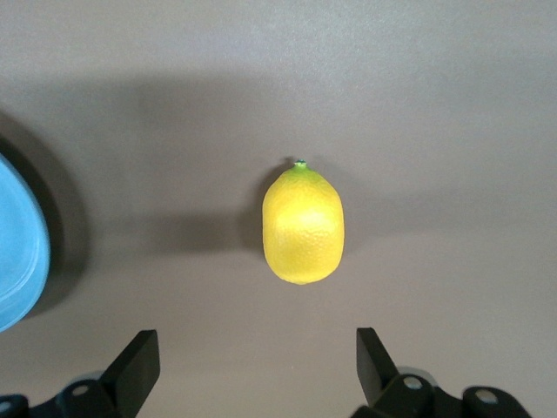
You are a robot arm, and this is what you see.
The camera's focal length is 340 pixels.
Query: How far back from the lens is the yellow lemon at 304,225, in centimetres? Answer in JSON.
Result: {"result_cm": 21.6}
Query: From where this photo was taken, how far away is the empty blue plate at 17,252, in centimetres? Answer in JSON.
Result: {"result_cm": 25.8}
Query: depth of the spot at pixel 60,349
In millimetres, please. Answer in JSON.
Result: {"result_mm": 309}
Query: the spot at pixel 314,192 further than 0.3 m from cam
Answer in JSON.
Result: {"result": false}
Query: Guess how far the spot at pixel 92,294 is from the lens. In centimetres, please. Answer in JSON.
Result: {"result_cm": 29.0}
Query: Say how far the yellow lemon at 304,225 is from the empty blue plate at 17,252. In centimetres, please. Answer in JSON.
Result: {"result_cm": 22.3}
